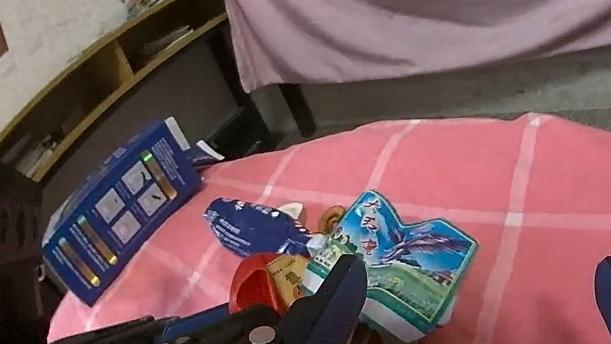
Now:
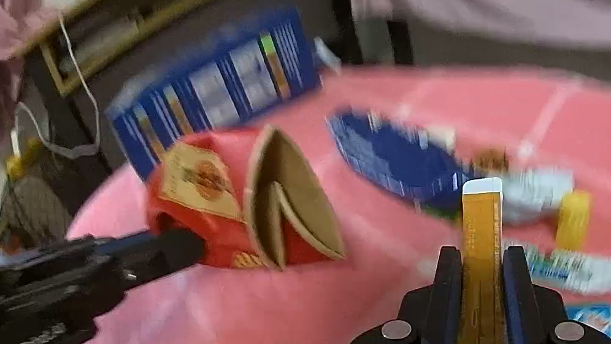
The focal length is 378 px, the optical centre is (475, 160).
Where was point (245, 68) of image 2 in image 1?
[135, 184]
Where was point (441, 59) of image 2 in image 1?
[338, 115]
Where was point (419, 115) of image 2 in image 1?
[278, 189]
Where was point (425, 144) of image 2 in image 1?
[276, 215]
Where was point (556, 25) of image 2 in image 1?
[432, 55]
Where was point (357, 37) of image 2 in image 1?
[259, 112]
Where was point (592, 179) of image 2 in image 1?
[420, 214]
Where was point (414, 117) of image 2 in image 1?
[274, 192]
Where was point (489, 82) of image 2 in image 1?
[336, 144]
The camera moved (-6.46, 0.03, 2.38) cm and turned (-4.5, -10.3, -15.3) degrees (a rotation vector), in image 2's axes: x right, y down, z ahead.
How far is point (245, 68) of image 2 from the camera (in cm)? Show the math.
In image 1: (135, 184)
Lens distortion: too large to triangulate
Depth: about 25.8 cm
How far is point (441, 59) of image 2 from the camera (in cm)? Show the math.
In image 1: (338, 115)
Lens distortion: too large to triangulate
Depth: about 130.3 cm
